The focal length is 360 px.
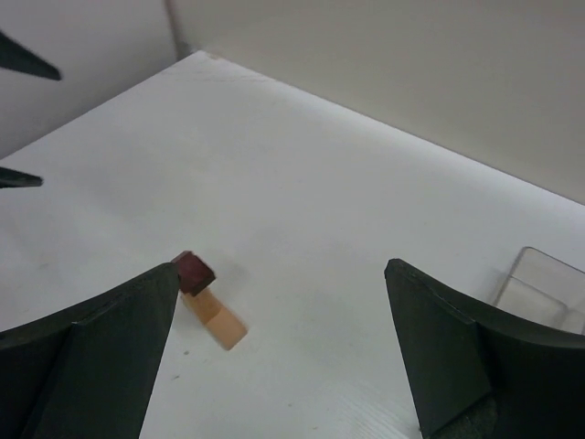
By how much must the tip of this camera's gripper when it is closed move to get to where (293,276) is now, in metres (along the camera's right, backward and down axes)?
(0.005, -0.309, 0.050)

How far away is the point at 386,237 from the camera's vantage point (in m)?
0.487

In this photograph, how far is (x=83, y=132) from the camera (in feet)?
2.205

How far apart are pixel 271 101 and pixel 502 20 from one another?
400 mm

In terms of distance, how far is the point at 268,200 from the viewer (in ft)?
1.770

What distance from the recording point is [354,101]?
647 millimetres

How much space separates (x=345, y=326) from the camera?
0.414 m

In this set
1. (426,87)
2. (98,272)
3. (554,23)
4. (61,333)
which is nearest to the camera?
(61,333)

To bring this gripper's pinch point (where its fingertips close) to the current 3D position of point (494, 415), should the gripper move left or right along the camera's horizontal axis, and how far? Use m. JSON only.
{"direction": "right", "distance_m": 0.044}

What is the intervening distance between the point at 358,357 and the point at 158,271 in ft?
1.035

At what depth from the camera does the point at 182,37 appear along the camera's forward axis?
2.849ft

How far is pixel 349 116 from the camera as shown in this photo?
0.655 m

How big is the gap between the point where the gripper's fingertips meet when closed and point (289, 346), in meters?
0.281

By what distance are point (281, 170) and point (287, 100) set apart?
0.194 m

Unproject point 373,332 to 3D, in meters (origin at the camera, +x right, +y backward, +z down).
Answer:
(0.089, -0.408, 0.125)

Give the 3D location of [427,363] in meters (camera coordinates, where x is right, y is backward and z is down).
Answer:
(0.038, -0.104, 0.041)

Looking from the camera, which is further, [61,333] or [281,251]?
[281,251]

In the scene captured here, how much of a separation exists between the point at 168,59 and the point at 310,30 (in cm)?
46.6

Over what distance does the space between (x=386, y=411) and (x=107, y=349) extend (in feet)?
1.105

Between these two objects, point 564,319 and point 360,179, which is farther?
point 360,179

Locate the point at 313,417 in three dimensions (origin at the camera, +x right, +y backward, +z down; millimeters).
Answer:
(20, -357, 194)

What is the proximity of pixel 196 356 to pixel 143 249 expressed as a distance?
178 millimetres

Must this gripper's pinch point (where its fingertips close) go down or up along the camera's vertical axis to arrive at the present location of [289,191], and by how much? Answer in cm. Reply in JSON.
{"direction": "up", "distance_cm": 6.5}

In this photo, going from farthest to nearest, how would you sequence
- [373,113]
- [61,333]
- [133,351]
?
1. [373,113]
2. [133,351]
3. [61,333]

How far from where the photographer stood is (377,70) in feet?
1.895

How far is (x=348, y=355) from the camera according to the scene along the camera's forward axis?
394mm

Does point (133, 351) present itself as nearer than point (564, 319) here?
Yes
